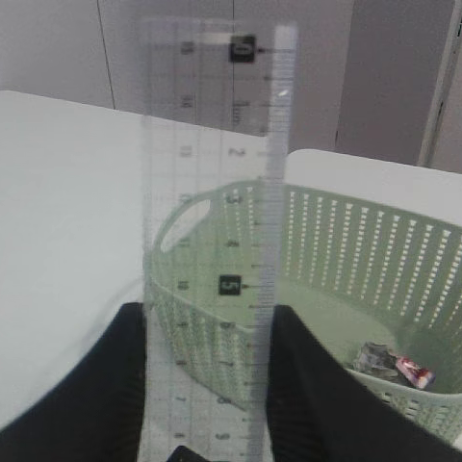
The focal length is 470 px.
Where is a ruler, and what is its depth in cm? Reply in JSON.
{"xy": [219, 79], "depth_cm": 9.8}
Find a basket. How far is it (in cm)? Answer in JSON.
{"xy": [372, 271], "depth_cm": 37.5}
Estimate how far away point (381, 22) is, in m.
1.385
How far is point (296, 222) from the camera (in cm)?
39.5
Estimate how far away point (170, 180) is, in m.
0.104
